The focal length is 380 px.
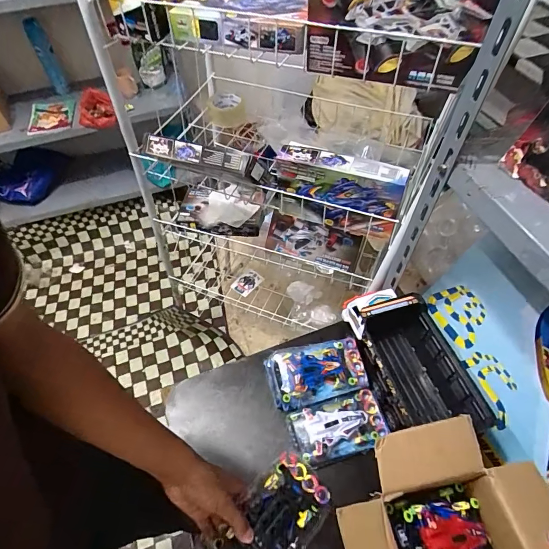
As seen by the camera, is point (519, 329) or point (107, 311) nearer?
point (519, 329)

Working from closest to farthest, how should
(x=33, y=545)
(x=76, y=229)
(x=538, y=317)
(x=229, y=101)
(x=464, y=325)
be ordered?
1. (x=33, y=545)
2. (x=538, y=317)
3. (x=464, y=325)
4. (x=229, y=101)
5. (x=76, y=229)

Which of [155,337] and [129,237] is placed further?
[129,237]

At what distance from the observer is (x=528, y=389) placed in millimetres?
665

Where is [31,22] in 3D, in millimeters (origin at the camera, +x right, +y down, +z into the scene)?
(-974, -1010, 1508)

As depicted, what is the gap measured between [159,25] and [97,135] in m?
1.37

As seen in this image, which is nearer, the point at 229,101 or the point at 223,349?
the point at 229,101

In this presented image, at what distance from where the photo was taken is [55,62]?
1.77 meters

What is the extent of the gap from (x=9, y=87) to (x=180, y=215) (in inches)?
54.12

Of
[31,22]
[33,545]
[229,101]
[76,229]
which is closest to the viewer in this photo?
[33,545]

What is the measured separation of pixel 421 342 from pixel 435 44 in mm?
480

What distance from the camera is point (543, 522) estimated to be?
499 mm

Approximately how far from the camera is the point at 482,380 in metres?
0.72

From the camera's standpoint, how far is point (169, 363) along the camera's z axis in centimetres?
158.9

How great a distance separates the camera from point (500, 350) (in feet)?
2.29

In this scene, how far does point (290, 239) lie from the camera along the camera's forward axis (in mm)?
957

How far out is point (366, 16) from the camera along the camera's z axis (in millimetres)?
489

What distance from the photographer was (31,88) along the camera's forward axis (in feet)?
5.69

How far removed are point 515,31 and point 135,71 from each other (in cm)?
163.5

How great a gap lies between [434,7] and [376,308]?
0.44 metres

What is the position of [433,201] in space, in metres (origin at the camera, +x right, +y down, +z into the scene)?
(0.240, -0.109, 0.566)

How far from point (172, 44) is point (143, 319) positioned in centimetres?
128.2

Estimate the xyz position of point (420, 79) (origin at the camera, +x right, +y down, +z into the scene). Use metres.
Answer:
(0.201, -0.269, 0.518)
